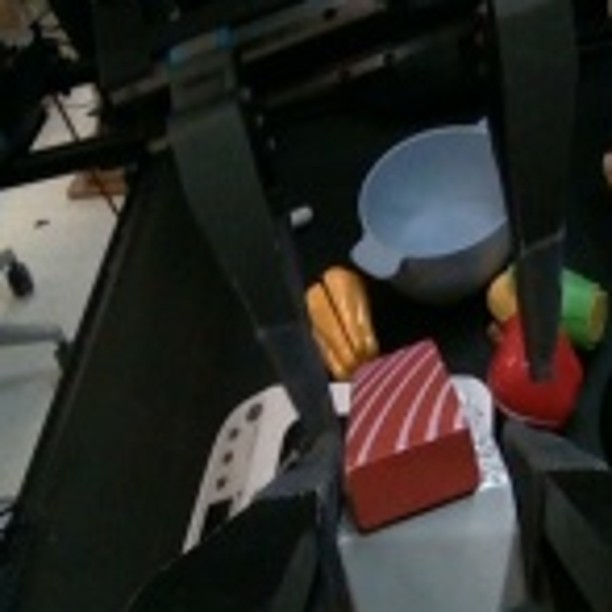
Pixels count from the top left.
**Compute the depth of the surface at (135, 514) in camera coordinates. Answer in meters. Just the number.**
0.451

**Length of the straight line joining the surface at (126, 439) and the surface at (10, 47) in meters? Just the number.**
0.539

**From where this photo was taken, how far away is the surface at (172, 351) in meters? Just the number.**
0.544

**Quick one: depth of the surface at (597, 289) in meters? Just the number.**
0.399

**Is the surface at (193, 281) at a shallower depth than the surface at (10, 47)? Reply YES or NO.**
YES

